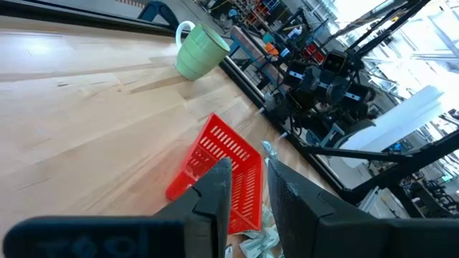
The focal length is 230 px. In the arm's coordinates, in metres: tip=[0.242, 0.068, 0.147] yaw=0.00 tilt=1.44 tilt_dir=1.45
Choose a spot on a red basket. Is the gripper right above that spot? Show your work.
Red basket: at (219, 143)
Going straight down, the gripper lands: below the image
Error right in the image ~ 0.067 m
Error up in the image ~ 0.234 m
Image right, in the arm's axes = (cos(yaw), sin(yaw)) = (cos(0.00), sin(0.00)) = (1.000, 0.000)
Image up, in the arm's axes = (-sin(yaw), cos(yaw)) = (0.000, 1.000)
Move = error right * image right + error up * image up = 0.067 * (1.000, 0.000) + 0.234 * (0.000, 1.000) = (0.067, 0.234) m
Target = tip + move = (0.242, 0.068) + (0.067, 0.234) = (0.309, 0.302) m
Distance to move = sqrt(0.067**2 + 0.234**2) = 0.243 m
Lined up (within 0.02 m)? 0.243 >= 0.02, so no
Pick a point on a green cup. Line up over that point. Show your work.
Green cup: at (204, 49)
Going straight down, the gripper lands: below the image
Error right in the image ~ -0.036 m
Error up in the image ~ 0.401 m
Image right, in the arm's axes = (cos(yaw), sin(yaw)) = (cos(0.00), sin(0.00)) = (1.000, 0.000)
Image up, in the arm's axes = (-sin(yaw), cos(yaw)) = (0.000, 1.000)
Move = error right * image right + error up * image up = -0.036 * (1.000, 0.000) + 0.401 * (0.000, 1.000) = (-0.036, 0.401) m
Target = tip + move = (0.242, 0.068) + (-0.036, 0.401) = (0.206, 0.469) m
Distance to move = sqrt((-0.036)**2 + 0.401**2) = 0.403 m
Already lined up (within 0.02 m)? 0.403 >= 0.02, so no
